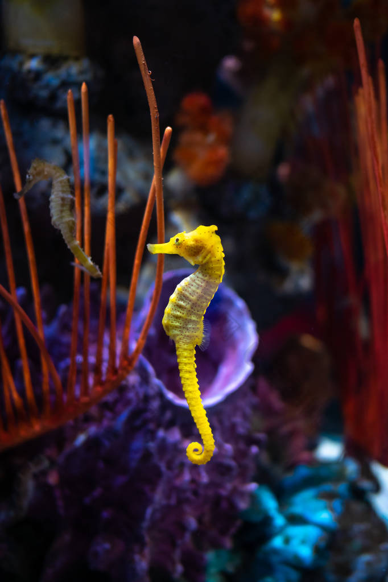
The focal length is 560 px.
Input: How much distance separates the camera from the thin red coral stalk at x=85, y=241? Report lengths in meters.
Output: About 0.339 meters from the camera.
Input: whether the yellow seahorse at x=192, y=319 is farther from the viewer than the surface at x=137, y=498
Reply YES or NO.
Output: NO.
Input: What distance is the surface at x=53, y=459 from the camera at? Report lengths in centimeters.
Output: Close to 40.6 centimeters.
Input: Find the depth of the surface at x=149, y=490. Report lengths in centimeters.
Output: Its depth is about 37.7 centimeters.
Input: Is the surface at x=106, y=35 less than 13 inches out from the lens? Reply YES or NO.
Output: NO.
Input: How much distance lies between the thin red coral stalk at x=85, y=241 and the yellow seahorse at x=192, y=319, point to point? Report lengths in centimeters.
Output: Close to 10.5 centimeters.
